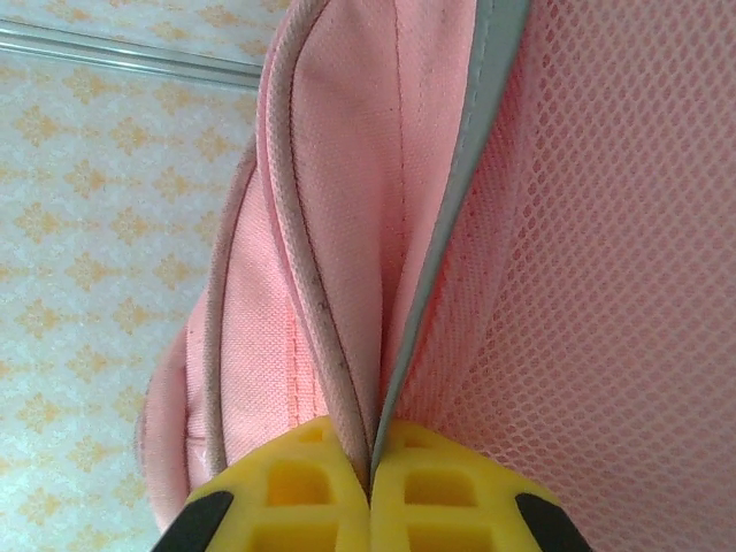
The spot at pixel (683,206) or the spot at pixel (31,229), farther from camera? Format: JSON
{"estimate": "spot at pixel (31,229)"}
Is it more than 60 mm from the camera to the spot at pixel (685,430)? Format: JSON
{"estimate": true}
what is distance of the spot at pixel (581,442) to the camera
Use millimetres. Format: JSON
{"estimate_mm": 97}
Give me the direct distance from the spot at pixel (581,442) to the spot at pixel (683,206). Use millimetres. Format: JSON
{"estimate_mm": 54}
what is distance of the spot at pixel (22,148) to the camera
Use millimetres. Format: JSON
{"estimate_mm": 649}
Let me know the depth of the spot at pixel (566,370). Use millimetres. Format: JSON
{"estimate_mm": 98}
